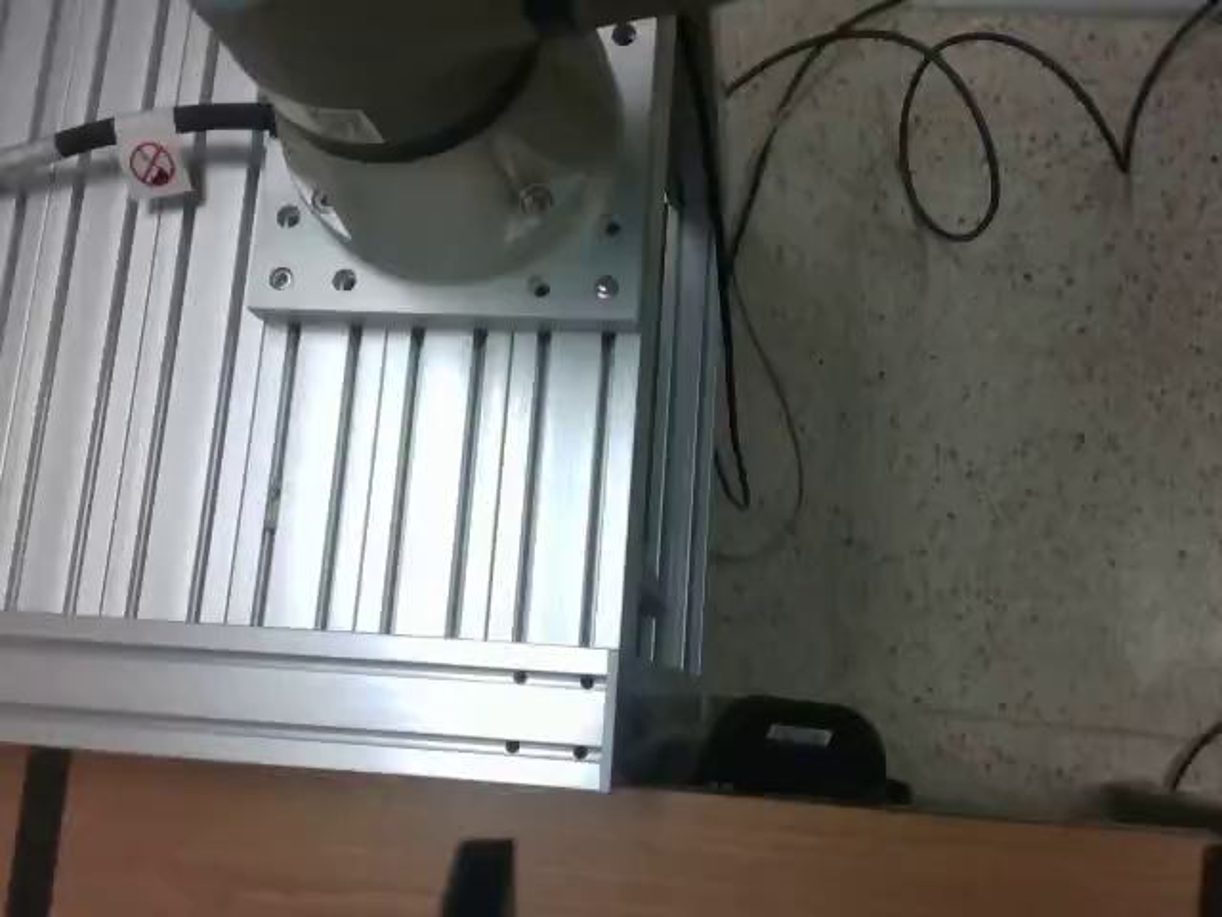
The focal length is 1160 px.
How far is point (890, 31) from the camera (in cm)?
140.5
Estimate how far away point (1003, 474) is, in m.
1.282
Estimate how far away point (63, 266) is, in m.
0.582
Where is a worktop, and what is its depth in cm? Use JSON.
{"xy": [289, 849], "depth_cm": 56.4}
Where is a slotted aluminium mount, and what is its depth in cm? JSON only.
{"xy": [327, 497], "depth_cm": 53.9}
